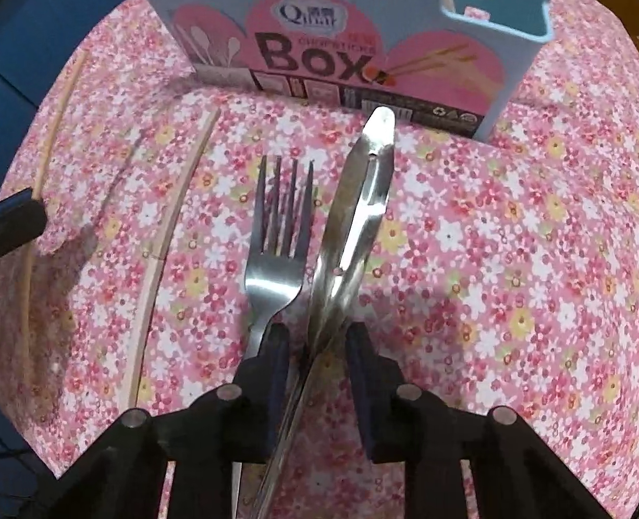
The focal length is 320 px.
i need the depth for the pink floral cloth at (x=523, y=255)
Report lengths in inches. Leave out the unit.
4.9
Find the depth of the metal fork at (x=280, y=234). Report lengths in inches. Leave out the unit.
5.4
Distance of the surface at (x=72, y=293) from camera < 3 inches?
No
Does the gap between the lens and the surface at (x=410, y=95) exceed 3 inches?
Yes
